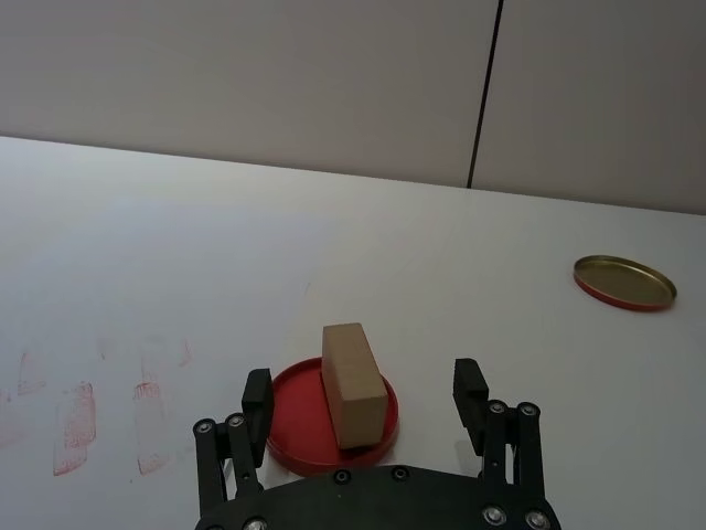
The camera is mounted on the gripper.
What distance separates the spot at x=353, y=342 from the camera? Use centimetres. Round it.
19 cm
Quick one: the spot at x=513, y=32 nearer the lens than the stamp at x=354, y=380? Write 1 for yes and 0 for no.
0
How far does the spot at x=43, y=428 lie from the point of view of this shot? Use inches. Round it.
8 in
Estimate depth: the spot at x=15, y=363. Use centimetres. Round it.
23 cm
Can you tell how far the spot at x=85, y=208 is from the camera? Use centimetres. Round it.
39 cm
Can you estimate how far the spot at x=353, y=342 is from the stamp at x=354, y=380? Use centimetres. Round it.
2 cm
